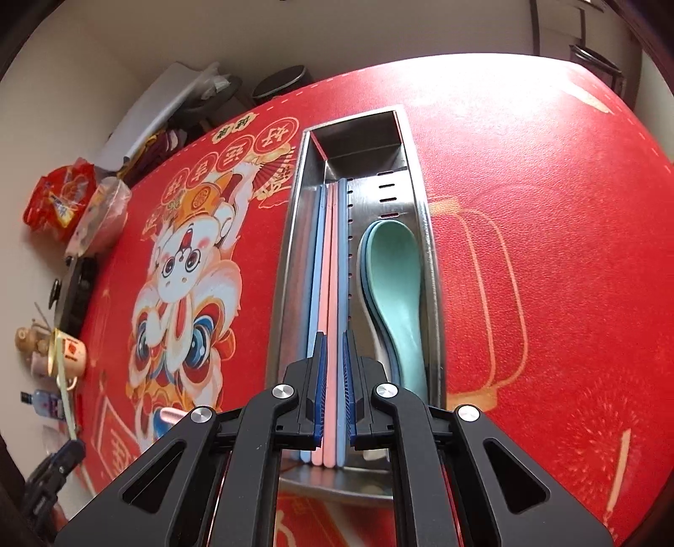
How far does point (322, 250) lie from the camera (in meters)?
0.201

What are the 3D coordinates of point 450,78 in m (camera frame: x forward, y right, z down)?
(0.243, 0.158, -0.269)

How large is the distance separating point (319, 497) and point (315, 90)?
47.9 cm

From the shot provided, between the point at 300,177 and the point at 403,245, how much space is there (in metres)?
0.098

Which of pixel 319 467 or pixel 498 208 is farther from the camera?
pixel 498 208

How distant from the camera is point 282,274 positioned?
0.161 meters

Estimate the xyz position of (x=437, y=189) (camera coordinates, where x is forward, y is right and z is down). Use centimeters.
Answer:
(18.9, 8.4, -7.3)

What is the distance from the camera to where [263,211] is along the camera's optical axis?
0.832 feet

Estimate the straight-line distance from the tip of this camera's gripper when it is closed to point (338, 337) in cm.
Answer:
4.2

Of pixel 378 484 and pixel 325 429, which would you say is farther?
pixel 325 429

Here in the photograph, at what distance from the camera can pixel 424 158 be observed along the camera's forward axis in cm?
20.5

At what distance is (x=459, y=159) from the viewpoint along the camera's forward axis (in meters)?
0.192

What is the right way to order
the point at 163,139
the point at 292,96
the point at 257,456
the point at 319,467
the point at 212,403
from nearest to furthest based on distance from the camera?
the point at 257,456 → the point at 319,467 → the point at 212,403 → the point at 292,96 → the point at 163,139

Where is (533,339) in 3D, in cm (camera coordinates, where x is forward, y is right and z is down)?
(12.3, 12.5, 3.7)

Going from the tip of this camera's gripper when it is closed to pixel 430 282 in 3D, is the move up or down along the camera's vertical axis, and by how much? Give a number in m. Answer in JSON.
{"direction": "up", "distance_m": 0.035}

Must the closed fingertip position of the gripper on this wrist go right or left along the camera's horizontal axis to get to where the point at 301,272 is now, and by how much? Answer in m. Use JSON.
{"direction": "left", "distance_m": 0.022}

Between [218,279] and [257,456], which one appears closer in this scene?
[257,456]

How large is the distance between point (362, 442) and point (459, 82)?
0.381 metres

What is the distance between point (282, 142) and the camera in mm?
296

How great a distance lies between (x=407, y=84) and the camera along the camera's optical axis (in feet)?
0.866

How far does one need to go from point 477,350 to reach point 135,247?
501mm

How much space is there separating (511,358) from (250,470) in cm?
15.1

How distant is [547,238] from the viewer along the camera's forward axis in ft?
0.459

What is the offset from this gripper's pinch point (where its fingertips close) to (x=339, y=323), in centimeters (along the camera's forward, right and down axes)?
(4.6, 0.4, -0.7)

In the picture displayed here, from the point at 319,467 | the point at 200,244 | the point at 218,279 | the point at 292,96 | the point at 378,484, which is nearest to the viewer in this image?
the point at 378,484

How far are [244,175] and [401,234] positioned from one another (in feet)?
0.768

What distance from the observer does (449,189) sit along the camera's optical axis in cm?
18.5
